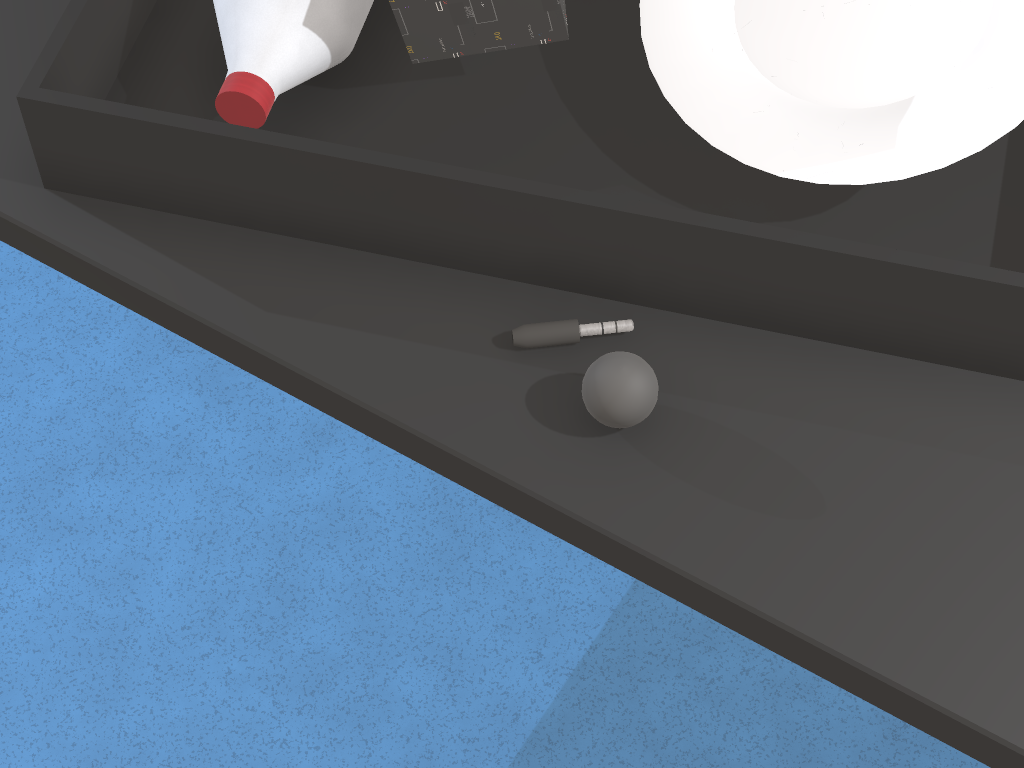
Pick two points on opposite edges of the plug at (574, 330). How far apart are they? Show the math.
True size ~ 6.6 cm
Endpoints: (512, 337), (633, 325)
Size in pixels = sqrt((633 - 512)**2 + (337 - 325)**2) = 122 px
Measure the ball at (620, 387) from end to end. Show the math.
True size ~ 3.9 cm
Endpoints: (620, 351), (620, 427)
Size in pixels = 427 - 351 = 76 px
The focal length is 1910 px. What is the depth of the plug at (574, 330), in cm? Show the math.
Distance = focal length * true size / size in pixels = 1910 * 6.6 / 122 = 103.3 cm
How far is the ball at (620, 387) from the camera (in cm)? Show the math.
Distance = focal length * true size / size in pixels = 1910 * 3.9 / 76 = 98.0 cm
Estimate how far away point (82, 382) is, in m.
1.814
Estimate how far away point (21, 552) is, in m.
1.705
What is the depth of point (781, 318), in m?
1.027
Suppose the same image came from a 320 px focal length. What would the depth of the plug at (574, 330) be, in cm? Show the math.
Distance = focal length * true size / size in pixels = 320 * 6.6 / 122 = 17.3 cm
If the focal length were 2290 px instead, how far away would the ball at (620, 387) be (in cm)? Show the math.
Distance = focal length * true size / size in pixels = 2290 * 3.9 / 76 = 117.5 cm
